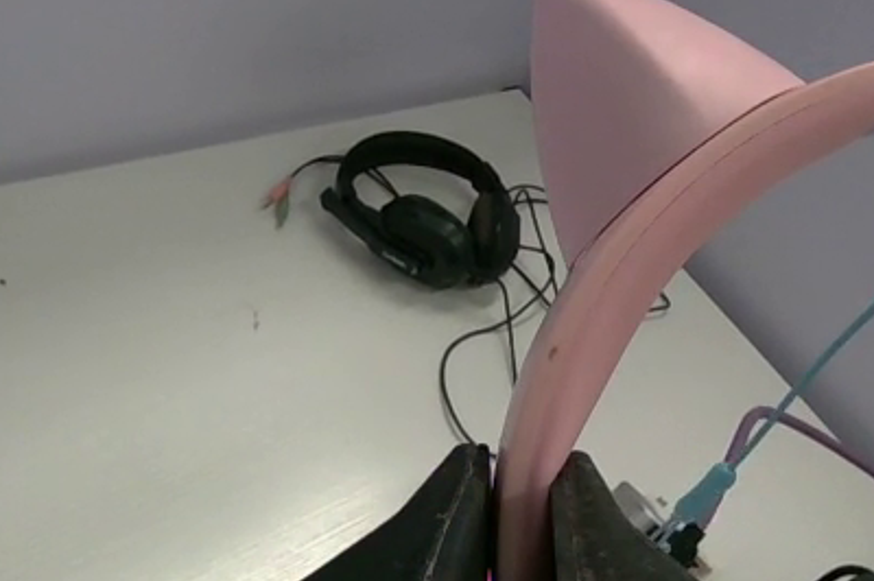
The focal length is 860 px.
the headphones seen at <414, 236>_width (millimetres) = 182
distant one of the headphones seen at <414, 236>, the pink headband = headphones
